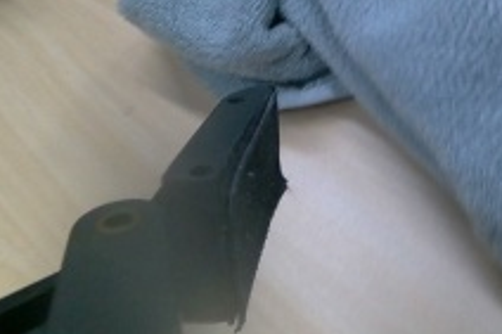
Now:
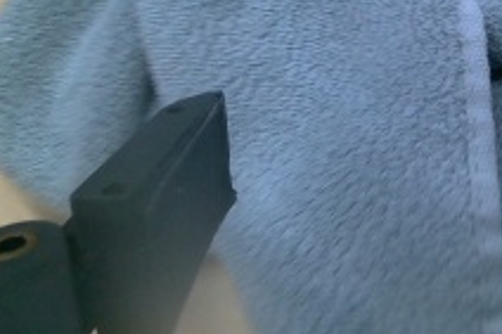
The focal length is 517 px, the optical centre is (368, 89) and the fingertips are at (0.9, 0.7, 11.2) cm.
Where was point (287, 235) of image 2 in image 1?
[417, 29]
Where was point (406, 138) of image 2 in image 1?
out of view
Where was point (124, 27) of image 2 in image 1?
out of view
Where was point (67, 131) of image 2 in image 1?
[218, 7]
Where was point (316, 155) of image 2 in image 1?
out of view
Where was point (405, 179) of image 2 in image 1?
out of view
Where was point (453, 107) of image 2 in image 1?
out of view
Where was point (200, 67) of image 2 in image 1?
out of view
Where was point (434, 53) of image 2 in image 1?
out of view
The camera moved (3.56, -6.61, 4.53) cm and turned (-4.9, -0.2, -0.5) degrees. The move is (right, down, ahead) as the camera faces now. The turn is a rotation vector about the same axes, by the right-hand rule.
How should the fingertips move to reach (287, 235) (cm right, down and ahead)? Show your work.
Match in image 1: (417, 29)
Lens distortion: small
Without the rotation = (417, 29) rotated by (4.9, 0.2, 0.5) degrees = (420, -16)
Disparity in y = -16 − 235 = -251 px
Pixels from centre = -16 − 89 = -105 px
Depth = (focal length × move down − pixels from centre × move ahead) ÷ disparity = (517 × (-6.61) − (-105) × 4.53) ÷ (-251) = (-3417.37 − (-475.65)) ÷ (-251) = -2941.72 ÷ (-251) = 11.7 cm
Right of the camera = (x − centre x) × depth ÷ focal length = (287 − 368) × 11.7 ÷ 517 = -1.8 cm
Down from the camera = (y − centre y) × depth ÷ focal length = (235 − 89) × 11.7 ÷ 517 = 3.3 cm
From the fingertips = (right, down, depth) − fingertips = (-1.8, 3.3, 11.7) − (0.9, 0.7, 11.2) = (-2.7, 2.6, 0.5) cm
Between the fingers? no
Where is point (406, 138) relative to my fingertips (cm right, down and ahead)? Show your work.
Match in image 1: out of view, so can't triangulate
Depth by eye ≈ 12.9 cm
Right of the camera = (x − centre x) × depth ÷ focal length = (406 − 368) × 12.9 ÷ 517 = 0.9 cm
Down from the camera = (y − centre y) × depth ÷ focal length = (138 − 89) × 12.9 ÷ 517 = 1.2 cm
From the fingertips = (right, down, depth) − fingertips = (0.9, 1.2, 12.9) − (0.9, 0.7, 11.2) = (0.0, 0.5, 1.7) cm
Between the fingers? maybe
